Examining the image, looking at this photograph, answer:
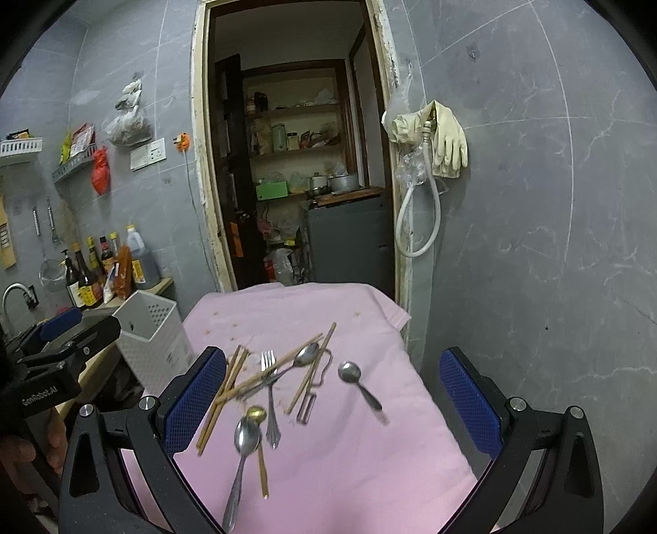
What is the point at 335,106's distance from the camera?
179.6 centimetres

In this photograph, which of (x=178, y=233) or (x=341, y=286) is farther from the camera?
(x=178, y=233)

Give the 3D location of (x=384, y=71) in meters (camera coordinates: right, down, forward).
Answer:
(0.211, -0.797, 0.718)

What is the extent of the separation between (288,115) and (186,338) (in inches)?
83.32

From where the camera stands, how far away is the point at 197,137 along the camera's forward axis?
0.715 meters

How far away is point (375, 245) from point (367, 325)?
0.897 metres

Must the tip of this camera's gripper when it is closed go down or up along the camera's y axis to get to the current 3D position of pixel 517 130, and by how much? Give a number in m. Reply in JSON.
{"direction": "up", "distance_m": 0.372}

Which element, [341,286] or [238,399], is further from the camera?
[341,286]

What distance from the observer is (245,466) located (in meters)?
0.235

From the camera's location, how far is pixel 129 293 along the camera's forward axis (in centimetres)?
74.5

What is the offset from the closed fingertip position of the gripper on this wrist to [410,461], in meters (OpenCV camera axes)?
(0.092, 0.177, 0.095)

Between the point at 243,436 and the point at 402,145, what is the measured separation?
0.947m

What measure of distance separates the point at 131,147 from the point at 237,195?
93.7cm

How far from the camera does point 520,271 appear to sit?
0.490m

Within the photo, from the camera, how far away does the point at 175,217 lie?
2.635 ft

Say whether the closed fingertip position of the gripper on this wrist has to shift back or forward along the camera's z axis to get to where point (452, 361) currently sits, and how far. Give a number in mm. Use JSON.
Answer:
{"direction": "back", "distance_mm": 36}

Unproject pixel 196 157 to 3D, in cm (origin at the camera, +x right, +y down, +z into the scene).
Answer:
(-47.9, -42.9, 73.9)

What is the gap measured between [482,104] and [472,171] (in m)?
0.206

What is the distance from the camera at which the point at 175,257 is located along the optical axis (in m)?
0.860

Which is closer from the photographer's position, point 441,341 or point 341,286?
point 341,286

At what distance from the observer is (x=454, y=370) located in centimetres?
9.0

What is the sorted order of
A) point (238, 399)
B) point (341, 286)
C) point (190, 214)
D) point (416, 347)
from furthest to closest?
point (416, 347) → point (190, 214) → point (341, 286) → point (238, 399)

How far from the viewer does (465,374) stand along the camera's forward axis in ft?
0.265

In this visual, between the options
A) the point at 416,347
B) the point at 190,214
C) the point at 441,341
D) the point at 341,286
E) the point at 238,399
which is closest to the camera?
the point at 238,399

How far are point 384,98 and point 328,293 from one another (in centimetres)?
76.2

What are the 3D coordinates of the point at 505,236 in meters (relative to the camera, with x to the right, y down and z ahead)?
(0.449, -0.103, 0.526)

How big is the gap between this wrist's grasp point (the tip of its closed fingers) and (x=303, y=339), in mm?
364
